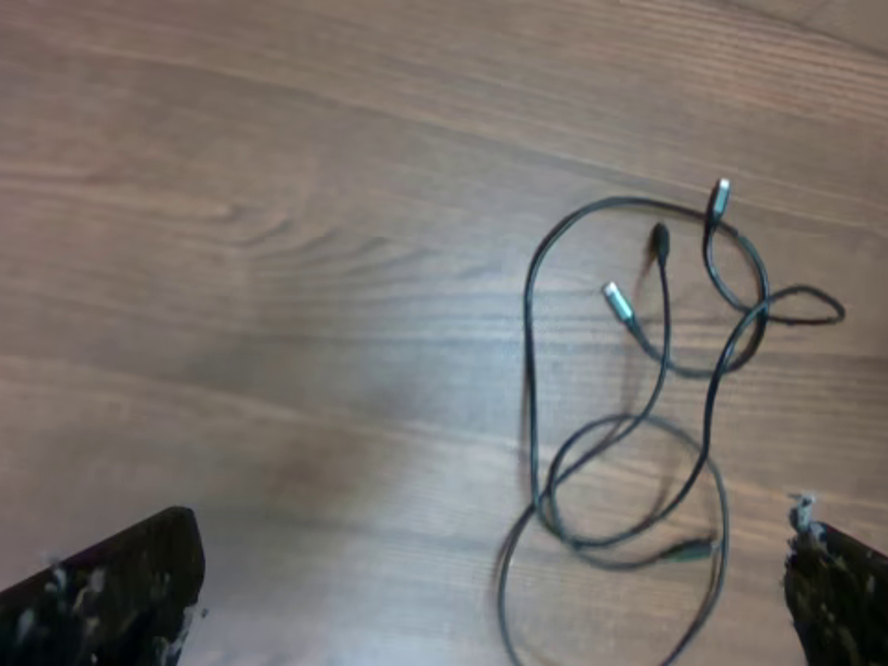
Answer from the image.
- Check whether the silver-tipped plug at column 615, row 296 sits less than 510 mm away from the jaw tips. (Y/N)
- Y
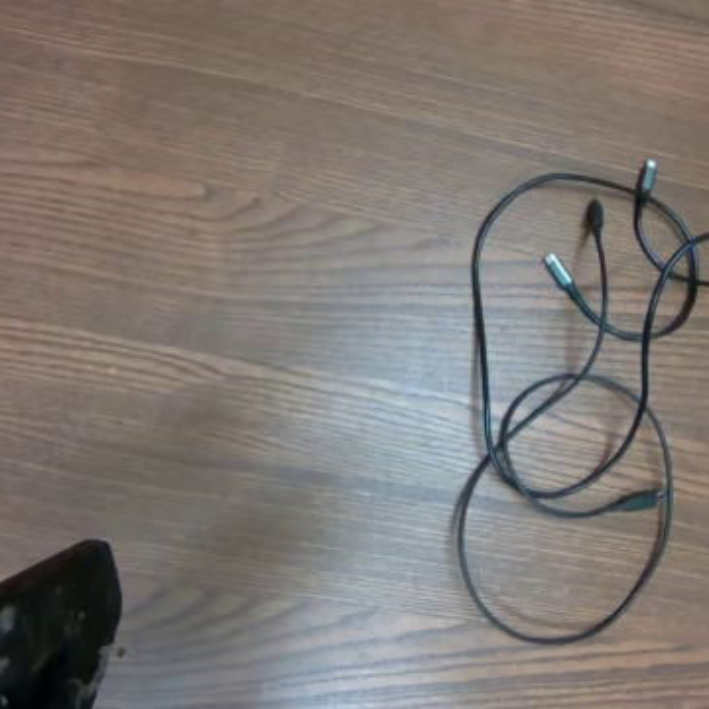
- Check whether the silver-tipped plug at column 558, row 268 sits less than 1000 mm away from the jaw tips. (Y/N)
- Y
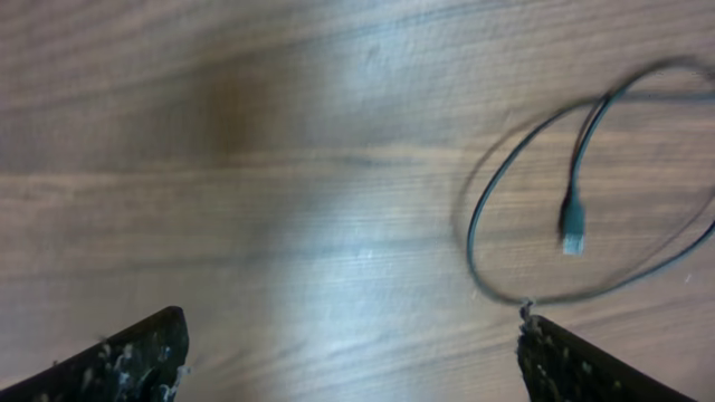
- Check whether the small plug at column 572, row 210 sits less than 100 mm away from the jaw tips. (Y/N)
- N
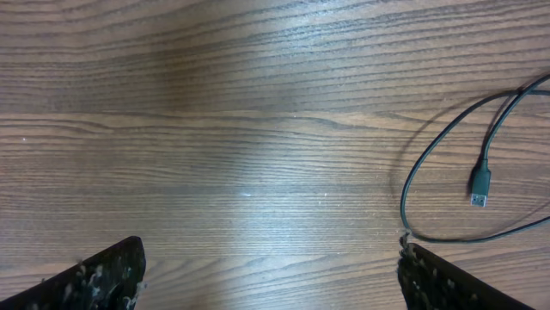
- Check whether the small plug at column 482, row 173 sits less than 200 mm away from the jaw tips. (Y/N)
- N
